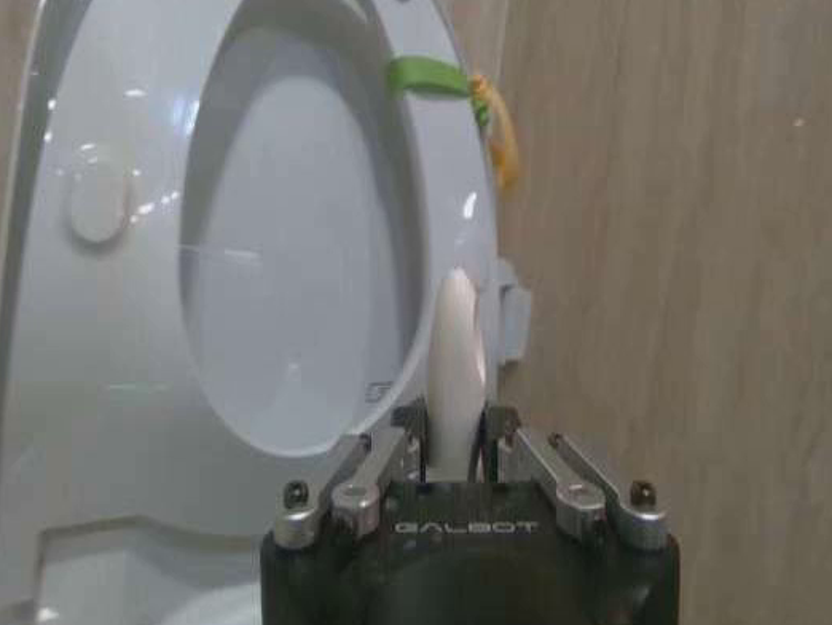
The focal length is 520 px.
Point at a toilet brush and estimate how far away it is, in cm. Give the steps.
Position in the image: (459, 370)
Opposite edges: (427, 374), (486, 374)
Size in pixels = 486 - 427 = 59 px
Actual size ≈ 2.0 cm
Distance = focal length · actual size / size in pixels = 520 · 2.0 / 59 = 17.6 cm
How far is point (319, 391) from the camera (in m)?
0.466
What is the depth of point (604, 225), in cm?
77.6
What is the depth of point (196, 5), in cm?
36.5
